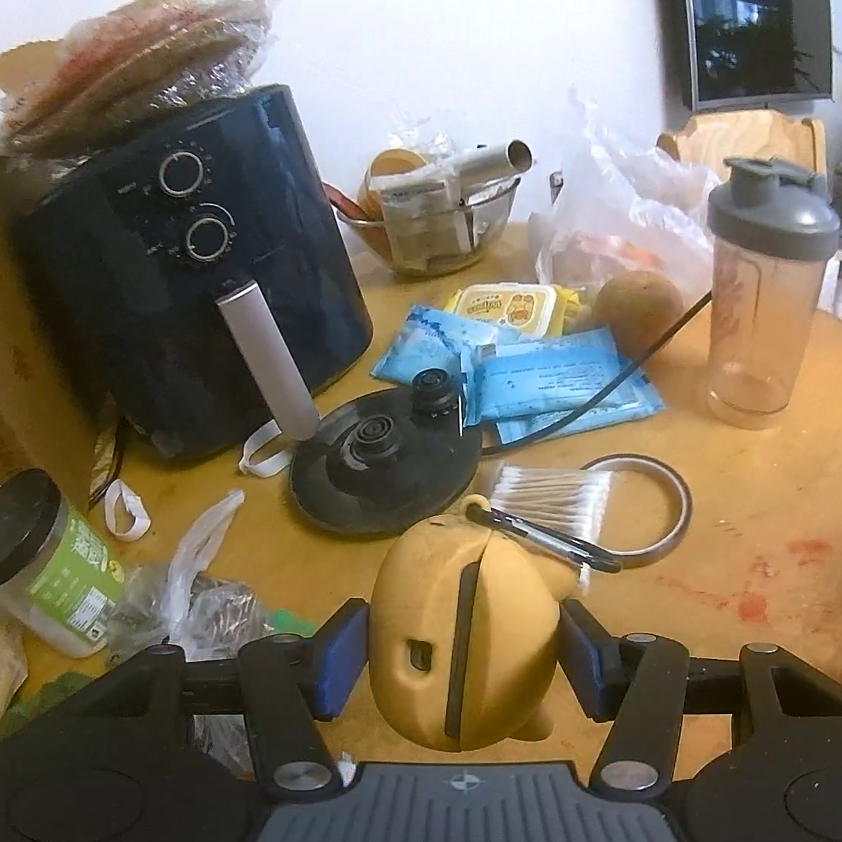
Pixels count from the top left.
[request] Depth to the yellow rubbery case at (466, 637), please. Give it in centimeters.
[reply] ~12.1 centimeters
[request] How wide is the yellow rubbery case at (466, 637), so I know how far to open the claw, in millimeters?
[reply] ~44 millimeters
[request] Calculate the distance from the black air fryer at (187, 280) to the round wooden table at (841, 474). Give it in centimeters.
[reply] ~46.7 centimeters
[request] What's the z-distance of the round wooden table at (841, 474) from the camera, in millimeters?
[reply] ~321 millimeters
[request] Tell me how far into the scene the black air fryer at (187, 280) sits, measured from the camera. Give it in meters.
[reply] ~0.330 meters
